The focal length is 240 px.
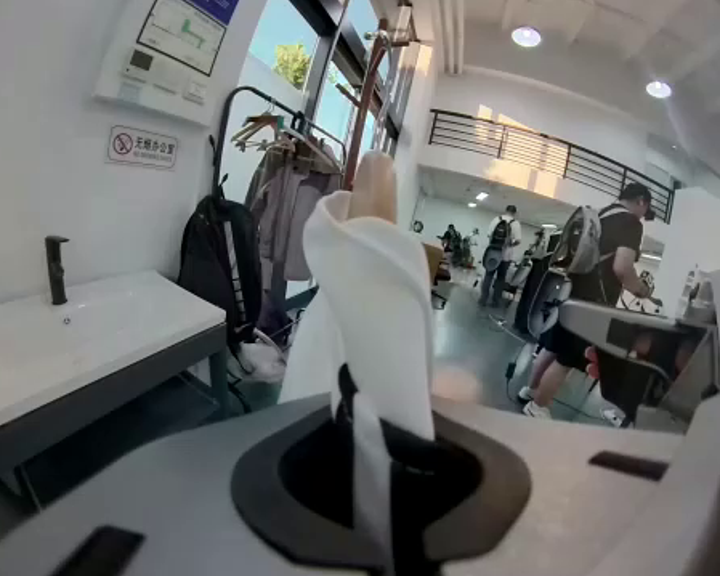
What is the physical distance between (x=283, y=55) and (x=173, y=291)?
160.5 cm

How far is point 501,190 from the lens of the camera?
4.559m

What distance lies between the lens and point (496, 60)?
3.413 metres

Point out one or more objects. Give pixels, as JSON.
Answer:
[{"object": "white cloth", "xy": [382, 297]}]

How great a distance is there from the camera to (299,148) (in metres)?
1.147

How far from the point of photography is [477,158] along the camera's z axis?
14.270ft

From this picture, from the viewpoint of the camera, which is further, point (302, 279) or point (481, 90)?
point (481, 90)

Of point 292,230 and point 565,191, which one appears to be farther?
point 565,191

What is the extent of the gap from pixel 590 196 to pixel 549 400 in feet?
16.088

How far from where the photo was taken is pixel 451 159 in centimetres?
453.6

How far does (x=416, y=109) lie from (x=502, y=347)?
3.954 meters

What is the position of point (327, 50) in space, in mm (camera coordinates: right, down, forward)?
(-268, -1797, 1355)

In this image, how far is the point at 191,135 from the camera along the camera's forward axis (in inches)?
26.02

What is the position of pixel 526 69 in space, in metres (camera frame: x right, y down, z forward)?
(3.492, -4.573, 3.277)

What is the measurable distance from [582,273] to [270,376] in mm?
2015

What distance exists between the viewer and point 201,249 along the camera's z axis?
0.738m

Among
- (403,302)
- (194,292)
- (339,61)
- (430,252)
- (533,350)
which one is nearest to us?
(403,302)

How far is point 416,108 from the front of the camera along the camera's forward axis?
3451mm
